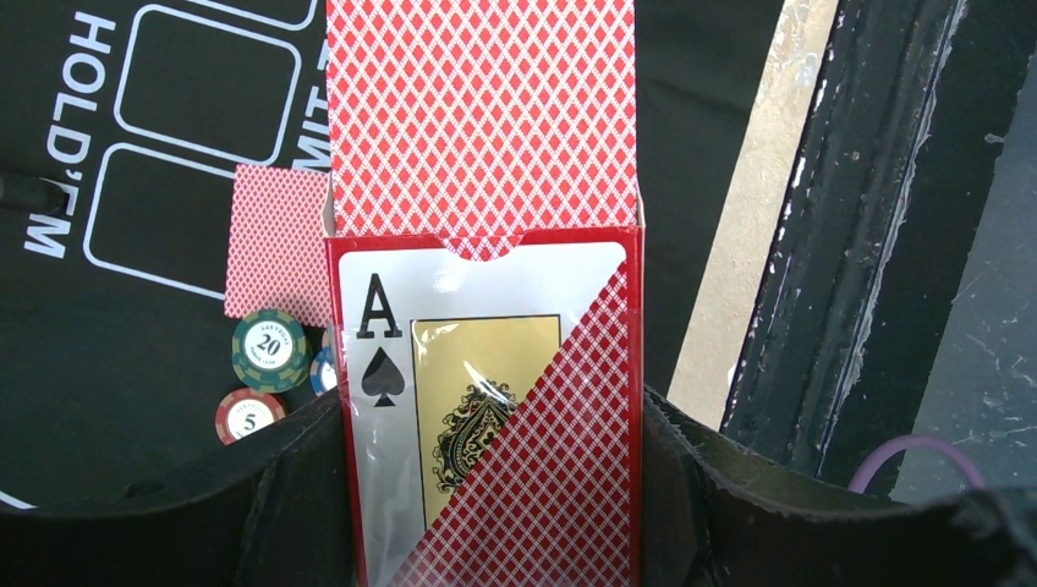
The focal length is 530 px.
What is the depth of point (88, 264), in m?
0.30
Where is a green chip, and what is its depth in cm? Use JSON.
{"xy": [268, 347], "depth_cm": 28.3}
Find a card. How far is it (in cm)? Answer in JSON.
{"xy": [459, 324], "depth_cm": 10.7}
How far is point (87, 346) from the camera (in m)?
0.30
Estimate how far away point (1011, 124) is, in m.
0.30
